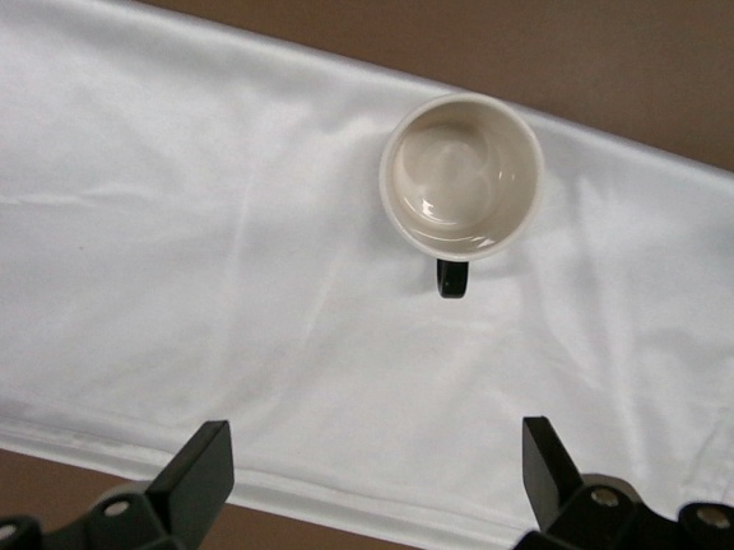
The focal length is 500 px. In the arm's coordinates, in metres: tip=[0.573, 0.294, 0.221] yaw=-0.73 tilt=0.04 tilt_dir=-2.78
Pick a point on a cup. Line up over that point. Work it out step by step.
Cup: at (463, 161)
Going straight down, the gripper lands at: (398, 282)
Gap right in the picture: about 0.050 m
Gap up in the picture: about 0.090 m
Picture right, in the arm's axes = (cos(yaw), sin(yaw)) = (cos(-0.73), sin(-0.73)) = (0.745, -0.667)
Picture up, in the arm's axes = (-sin(yaw), cos(yaw)) = (0.667, 0.745)
Move = gap right * picture right + gap up * picture up = 0.050 * (0.745, -0.667) + 0.090 * (0.667, 0.745) = (0.097, 0.034) m
Target = tip + move = (0.573, 0.294) + (0.097, 0.034) = (0.670, 0.328) m
Length of the move = sqrt(0.097^2 + 0.034^2) = 0.103 m
Lined up already (within 0.02 m)? 0.103 >= 0.02, so no
